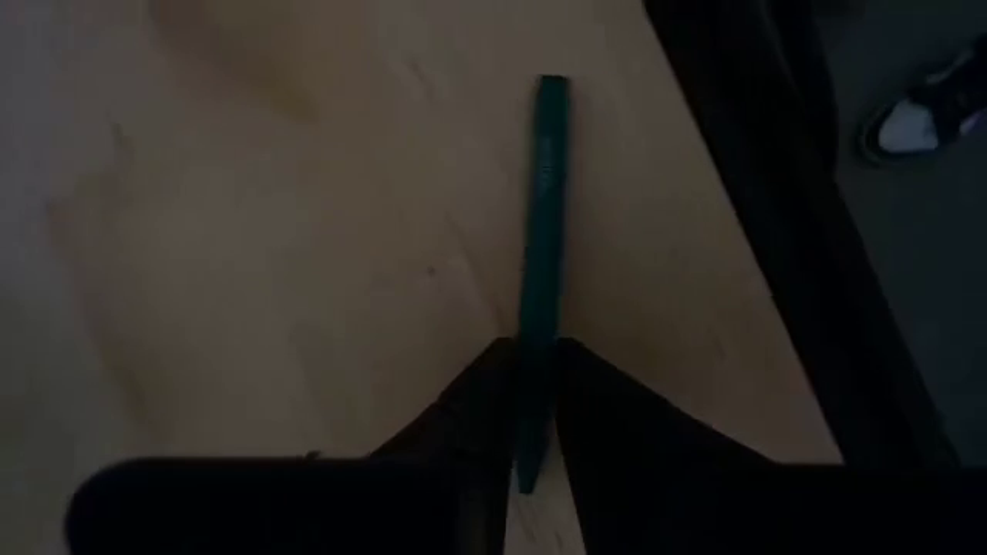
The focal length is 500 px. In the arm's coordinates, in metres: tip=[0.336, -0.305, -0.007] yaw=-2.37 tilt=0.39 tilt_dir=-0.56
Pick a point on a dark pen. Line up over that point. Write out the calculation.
Dark pen: at (537, 278)
Going straight down, the gripper lands at: (542, 369)
Offset right in the picture ≈ -0.001 m
Offset up in the picture ≈ 0.019 m
Picture right, in the arm's axes = (cos(yaw), sin(yaw)) = (cos(-2.37), sin(-2.37)) = (-0.717, -0.697)
Picture up, in the arm's axes = (-sin(yaw), cos(yaw)) = (0.697, -0.717)
Move = offset right × picture right + offset up × picture up = -0.001 × (-0.717, -0.697) + 0.019 × (0.697, -0.717) = (0.014, -0.013) m
Goal = tip + move = (0.336, -0.305) + (0.014, -0.013) = (0.350, -0.318) m
Length of the move = √(0.014² + (-0.013)²) = 0.019 m
Lined up before the move (within 0.02 m)? 0.019 < 0.02, so yes
